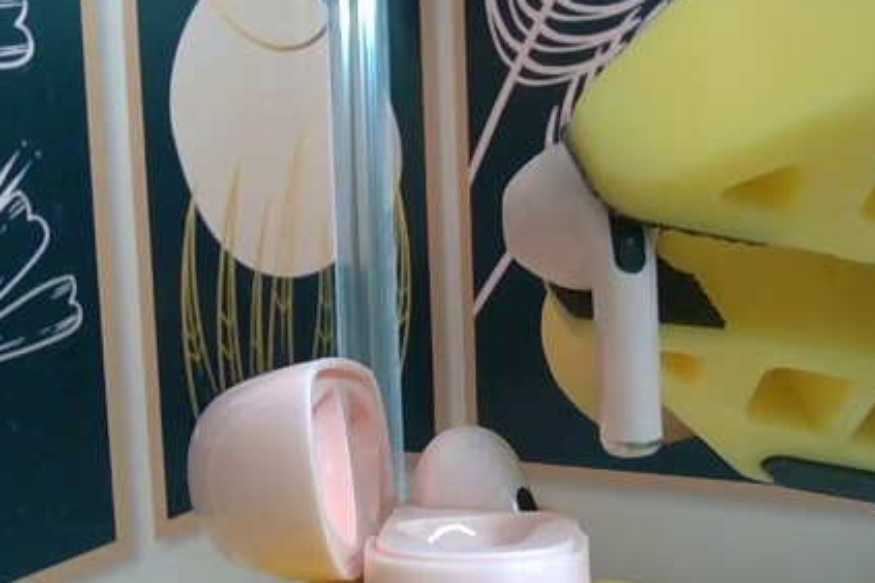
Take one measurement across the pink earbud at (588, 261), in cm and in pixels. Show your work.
True size ≈ 2.9 cm
Edge pixels: (536, 156), (663, 411)
Size in the image = √((663 - 536)² + (411 - 156)²) = 285 px
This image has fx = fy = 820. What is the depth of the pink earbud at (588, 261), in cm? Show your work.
Depth = focal length × true size / size in the image = 820 × 2.9 / 285 = 8.3 cm
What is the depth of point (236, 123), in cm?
61.9
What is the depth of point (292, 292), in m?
0.68
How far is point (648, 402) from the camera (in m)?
0.08
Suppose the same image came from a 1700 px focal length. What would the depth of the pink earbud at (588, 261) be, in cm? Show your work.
Depth = focal length × true size / size in the image = 1700 × 2.9 / 285 = 17.3 cm
